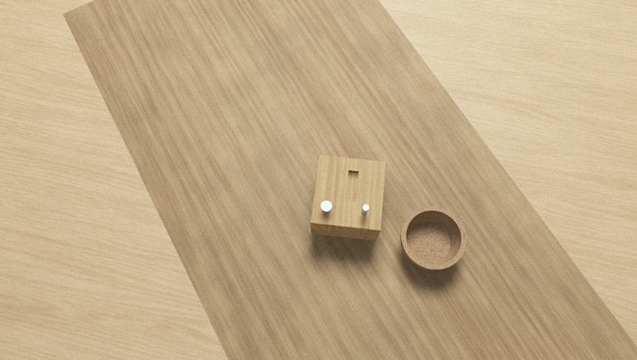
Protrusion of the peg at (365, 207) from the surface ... 2 cm
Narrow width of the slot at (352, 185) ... 1 cm
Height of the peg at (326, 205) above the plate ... 1 cm
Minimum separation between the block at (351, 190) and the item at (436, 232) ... 2 cm
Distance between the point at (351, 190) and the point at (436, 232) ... 10 cm
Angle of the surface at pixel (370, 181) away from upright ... 90 degrees
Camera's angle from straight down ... 20 degrees
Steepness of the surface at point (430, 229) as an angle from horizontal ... 0 degrees
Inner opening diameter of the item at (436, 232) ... 5 cm
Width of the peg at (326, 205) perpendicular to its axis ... 1 cm
